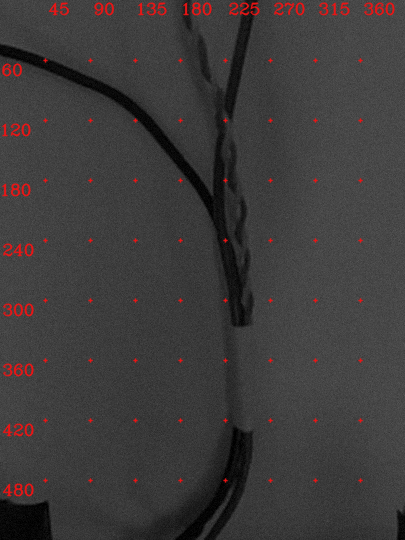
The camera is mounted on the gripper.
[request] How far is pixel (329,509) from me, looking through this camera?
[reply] about 170 mm
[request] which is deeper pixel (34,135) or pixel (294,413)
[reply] pixel (294,413)
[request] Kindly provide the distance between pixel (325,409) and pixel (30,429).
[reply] about 60 mm
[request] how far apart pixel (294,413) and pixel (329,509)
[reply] about 25 mm
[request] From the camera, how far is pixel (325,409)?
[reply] about 158 mm
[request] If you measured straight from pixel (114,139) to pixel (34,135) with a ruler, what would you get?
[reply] about 14 mm
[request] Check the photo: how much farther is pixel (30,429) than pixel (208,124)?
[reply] about 31 mm
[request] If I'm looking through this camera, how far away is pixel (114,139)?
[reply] about 135 mm
